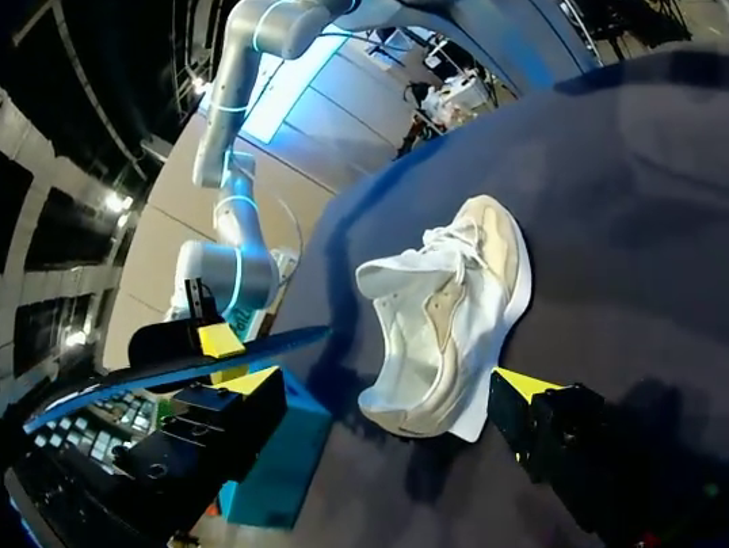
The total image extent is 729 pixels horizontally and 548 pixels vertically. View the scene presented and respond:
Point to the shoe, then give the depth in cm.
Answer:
(438, 320), 22.9 cm

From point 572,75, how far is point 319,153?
2050 mm

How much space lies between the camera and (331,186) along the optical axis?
2.341 m

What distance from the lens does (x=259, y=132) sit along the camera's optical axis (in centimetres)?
181.0

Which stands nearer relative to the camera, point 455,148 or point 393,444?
point 393,444

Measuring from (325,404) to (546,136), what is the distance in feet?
1.967

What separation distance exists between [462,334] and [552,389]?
0.546 feet

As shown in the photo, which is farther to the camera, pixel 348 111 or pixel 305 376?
pixel 348 111

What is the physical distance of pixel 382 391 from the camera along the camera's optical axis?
0.847ft

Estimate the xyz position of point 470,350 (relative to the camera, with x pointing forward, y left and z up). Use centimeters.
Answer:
(23.1, -9.1, -6.7)

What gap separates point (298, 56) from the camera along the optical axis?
1.417 ft

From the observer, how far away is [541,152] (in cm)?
32.4

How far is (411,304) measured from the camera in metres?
0.269

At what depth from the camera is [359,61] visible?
2361mm

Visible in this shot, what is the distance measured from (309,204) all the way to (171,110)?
5.179m

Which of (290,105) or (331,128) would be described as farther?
(331,128)

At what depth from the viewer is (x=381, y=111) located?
8.291ft

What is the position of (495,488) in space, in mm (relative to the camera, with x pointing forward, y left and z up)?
(195, -119, -208)
